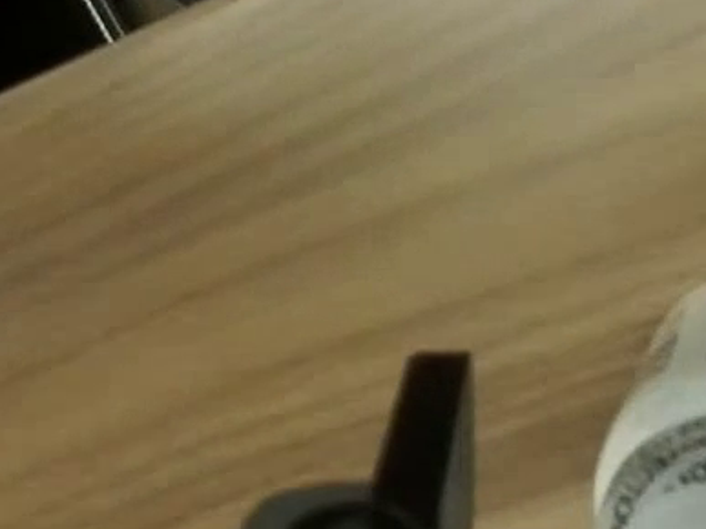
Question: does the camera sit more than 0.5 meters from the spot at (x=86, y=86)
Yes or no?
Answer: No.

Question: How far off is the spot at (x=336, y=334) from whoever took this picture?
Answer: Approx. 0.286 meters.

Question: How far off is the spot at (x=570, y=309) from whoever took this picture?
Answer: Approx. 0.266 meters.

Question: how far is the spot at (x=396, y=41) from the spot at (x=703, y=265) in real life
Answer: Approx. 0.075 meters.

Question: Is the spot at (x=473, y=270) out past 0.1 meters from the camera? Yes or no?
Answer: Yes.

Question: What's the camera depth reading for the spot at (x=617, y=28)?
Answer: Approx. 0.249 meters.

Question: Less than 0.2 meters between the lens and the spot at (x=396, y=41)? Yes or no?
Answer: No.

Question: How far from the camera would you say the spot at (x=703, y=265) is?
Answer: Approx. 0.254 meters.

